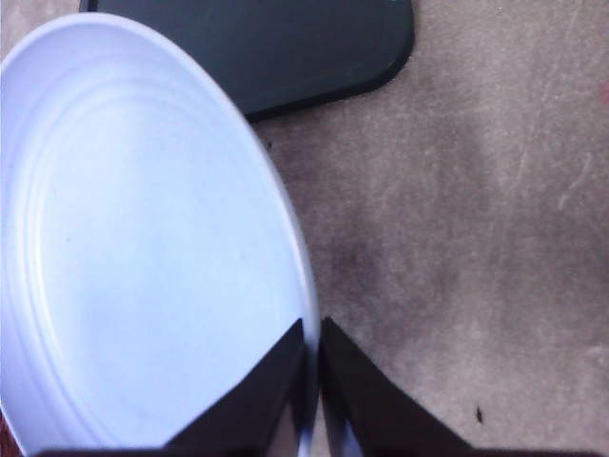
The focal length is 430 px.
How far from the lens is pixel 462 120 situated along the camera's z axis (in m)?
0.19

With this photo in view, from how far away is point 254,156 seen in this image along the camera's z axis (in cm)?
10.2

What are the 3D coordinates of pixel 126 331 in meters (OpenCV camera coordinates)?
(-0.081, 0.045, 0.187)

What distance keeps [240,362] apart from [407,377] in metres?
0.07

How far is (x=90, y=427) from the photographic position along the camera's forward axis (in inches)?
7.69

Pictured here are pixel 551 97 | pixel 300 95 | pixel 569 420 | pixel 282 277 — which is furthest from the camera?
pixel 300 95

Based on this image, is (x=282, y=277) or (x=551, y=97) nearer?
(x=282, y=277)

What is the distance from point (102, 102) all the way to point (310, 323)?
122 millimetres

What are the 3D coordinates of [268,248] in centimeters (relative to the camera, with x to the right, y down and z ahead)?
(-1.4, 0.6, 13.4)

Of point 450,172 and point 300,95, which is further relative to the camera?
point 300,95

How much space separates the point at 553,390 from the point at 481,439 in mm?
33

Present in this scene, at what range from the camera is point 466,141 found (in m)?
0.19

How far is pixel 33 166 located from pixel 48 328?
78 mm

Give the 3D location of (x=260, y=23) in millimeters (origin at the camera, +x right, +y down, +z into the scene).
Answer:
(-30, -118, 251)

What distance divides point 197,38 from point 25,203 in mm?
146

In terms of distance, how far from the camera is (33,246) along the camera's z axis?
0.680 ft

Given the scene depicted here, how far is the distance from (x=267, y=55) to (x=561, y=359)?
0.20 metres

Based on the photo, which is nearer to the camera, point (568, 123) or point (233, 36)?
point (568, 123)

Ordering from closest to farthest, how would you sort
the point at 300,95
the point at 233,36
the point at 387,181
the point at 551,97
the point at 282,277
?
the point at 282,277 → the point at 551,97 → the point at 387,181 → the point at 300,95 → the point at 233,36

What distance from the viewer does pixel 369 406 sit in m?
0.08

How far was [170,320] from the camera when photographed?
0.560ft

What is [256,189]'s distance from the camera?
5.19 inches

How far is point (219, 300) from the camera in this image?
15.3cm
